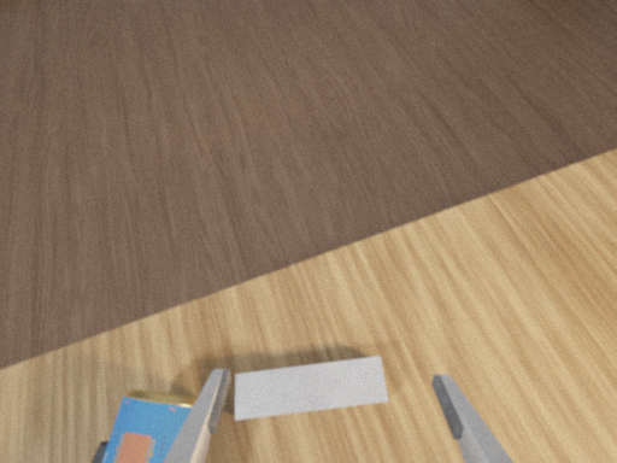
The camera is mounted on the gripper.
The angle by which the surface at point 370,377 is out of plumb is 90°.
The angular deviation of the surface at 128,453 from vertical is 83°.
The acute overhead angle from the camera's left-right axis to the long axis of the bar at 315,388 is 6°.
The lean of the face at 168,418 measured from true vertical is 64°.
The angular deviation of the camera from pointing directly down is 27°.
